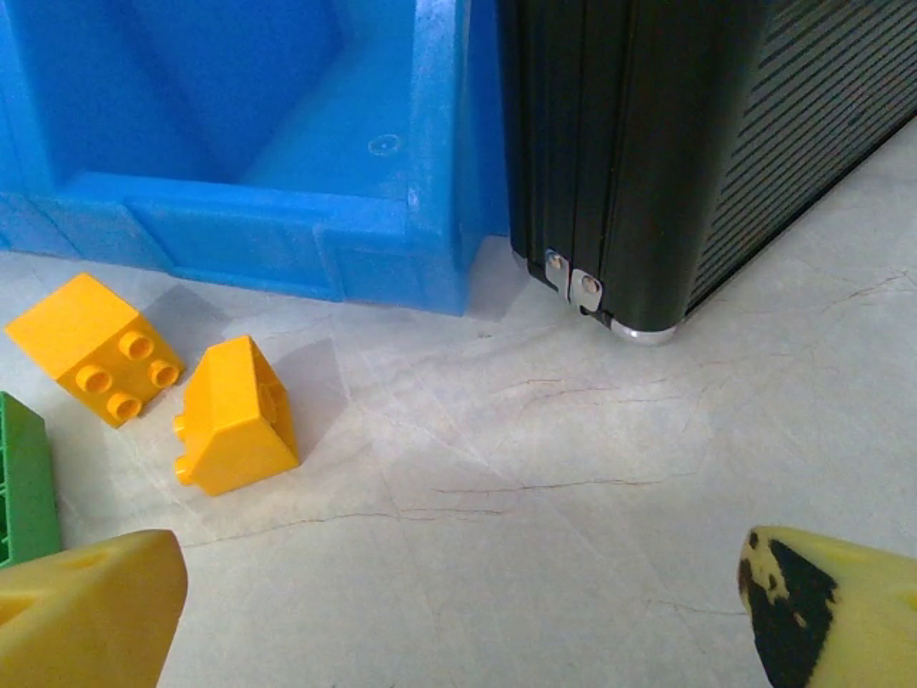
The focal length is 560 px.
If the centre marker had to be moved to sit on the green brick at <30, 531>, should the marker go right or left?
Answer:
left
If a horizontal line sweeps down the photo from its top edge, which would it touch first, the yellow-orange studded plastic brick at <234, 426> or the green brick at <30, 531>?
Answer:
the yellow-orange studded plastic brick
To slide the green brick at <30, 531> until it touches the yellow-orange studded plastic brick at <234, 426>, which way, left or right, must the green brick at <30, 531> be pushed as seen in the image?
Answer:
right
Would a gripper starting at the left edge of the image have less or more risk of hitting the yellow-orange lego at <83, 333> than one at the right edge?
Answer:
more
